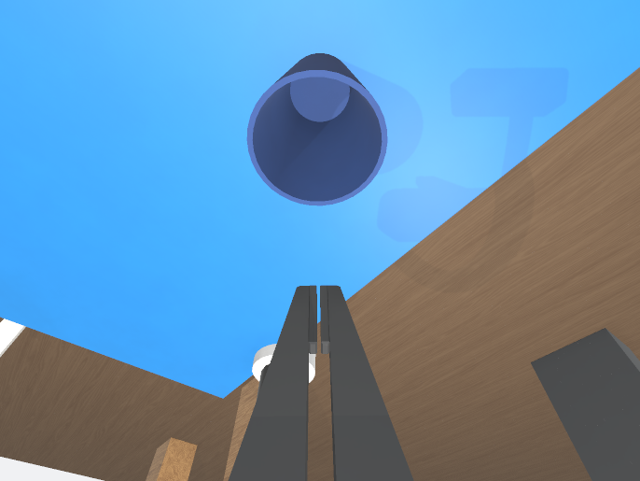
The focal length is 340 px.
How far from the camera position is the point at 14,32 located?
24.6 centimetres

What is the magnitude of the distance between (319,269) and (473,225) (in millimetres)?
1233

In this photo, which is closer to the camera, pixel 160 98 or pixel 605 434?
pixel 160 98

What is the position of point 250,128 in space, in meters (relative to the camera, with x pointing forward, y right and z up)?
(0.176, -0.036, 0.058)

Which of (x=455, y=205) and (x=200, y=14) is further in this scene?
(x=455, y=205)

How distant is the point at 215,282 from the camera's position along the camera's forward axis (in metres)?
0.400

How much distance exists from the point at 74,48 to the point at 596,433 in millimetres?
2302

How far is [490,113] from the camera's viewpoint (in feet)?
0.908

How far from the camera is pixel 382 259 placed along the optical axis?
37.4cm

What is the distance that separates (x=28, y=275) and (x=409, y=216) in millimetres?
440

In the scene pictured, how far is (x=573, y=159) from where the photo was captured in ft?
4.088

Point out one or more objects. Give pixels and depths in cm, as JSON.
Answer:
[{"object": "cup", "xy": [317, 134], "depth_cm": 26.3}]

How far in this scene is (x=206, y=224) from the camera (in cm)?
34.9

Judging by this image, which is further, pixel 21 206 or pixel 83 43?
pixel 21 206

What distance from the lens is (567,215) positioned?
4.576ft

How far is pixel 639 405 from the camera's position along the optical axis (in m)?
1.566

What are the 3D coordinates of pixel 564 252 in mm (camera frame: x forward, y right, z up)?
(1516, 1081, -54)

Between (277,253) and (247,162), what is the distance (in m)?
0.109
